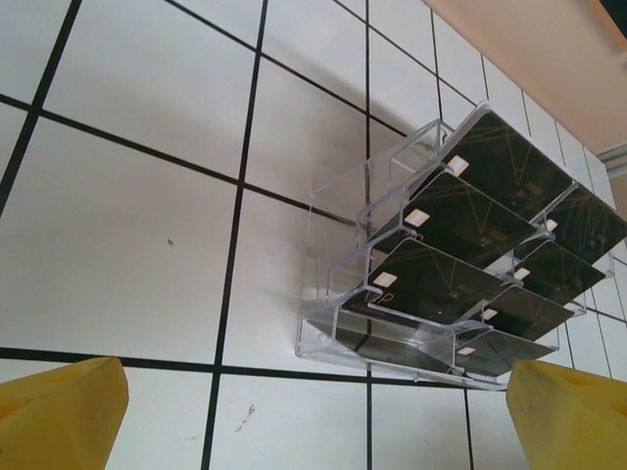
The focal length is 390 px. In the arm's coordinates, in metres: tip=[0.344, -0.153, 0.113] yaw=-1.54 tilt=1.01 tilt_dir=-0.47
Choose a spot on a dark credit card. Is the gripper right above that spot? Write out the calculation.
Dark credit card: pixel (456, 219)
Going straight down, the gripper lands at: (172, 383)
Gap right in the image ≈ 0.105 m
Gap up in the image ≈ 0.079 m
Image right, in the arm's axes = (cos(yaw), sin(yaw)) = (cos(-1.54), sin(-1.54)) = (0.031, -1.000)
Image up, in the arm's axes = (-sin(yaw), cos(yaw)) = (1.000, 0.031)
Move = gap right × image right + gap up × image up = 0.105 × (0.031, -1.000) + 0.079 × (1.000, 0.031) = (0.082, -0.103) m
New position = tip + move = (0.344, -0.153) + (0.082, -0.103) = (0.426, -0.256) m
Length of the move = √(0.082² + (-0.103)²) = 0.132 m
Lined up (within 0.02 m)? 0.132 ≥ 0.02, so no
